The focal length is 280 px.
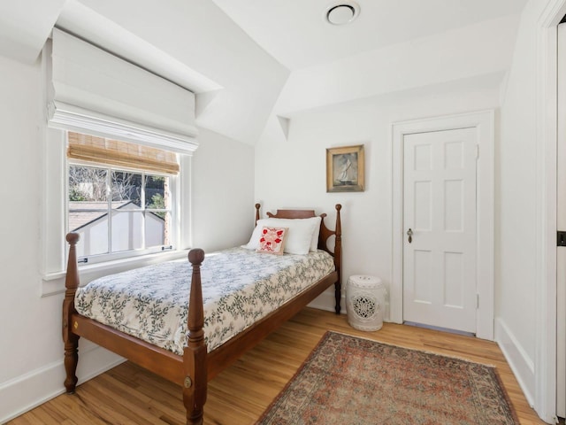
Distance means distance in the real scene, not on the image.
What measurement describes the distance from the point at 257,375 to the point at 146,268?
112 centimetres

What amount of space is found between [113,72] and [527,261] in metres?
3.03

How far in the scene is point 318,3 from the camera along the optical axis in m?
1.88

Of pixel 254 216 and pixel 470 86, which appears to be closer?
pixel 470 86

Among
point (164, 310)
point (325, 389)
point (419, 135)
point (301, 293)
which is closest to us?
point (164, 310)

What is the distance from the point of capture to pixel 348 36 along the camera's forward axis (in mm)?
2211

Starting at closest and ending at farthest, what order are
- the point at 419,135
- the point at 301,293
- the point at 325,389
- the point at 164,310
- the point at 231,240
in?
the point at 164,310 < the point at 325,389 < the point at 301,293 < the point at 419,135 < the point at 231,240

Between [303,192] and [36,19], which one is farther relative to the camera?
[303,192]

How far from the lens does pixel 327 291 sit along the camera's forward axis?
3.15 metres

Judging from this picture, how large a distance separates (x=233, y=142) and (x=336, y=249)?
1.72 m

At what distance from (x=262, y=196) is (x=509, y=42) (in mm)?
2726

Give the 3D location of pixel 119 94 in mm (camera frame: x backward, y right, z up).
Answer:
(-1996, -1179, 853)

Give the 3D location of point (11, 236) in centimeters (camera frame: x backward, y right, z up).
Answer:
(-158, -156, -14)

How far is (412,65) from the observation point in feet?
7.75

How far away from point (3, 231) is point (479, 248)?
136 inches

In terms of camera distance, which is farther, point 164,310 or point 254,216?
point 254,216

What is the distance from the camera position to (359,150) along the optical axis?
2951 millimetres

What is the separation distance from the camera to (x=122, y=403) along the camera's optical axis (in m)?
1.66

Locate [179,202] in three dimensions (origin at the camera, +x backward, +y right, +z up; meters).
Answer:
(-2.65, -0.99, 0.10)

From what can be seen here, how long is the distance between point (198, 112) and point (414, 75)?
200 cm

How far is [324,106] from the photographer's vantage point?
2.93m

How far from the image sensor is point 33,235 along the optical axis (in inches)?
65.8

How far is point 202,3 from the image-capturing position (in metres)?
1.79
